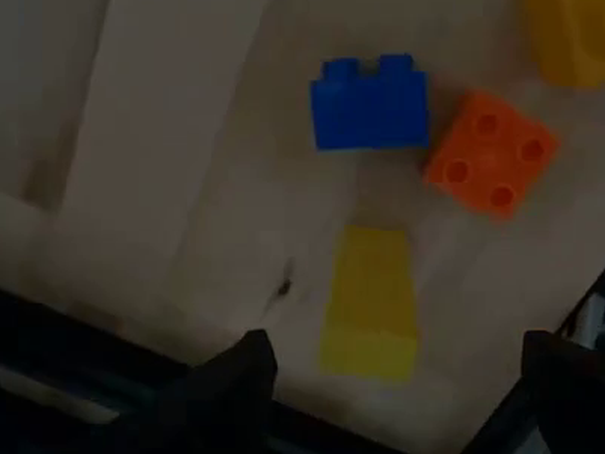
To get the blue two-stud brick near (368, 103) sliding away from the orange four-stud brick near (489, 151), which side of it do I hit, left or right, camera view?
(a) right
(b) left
(a)

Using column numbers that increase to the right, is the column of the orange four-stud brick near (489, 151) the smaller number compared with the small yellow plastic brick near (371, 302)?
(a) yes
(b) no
(b)

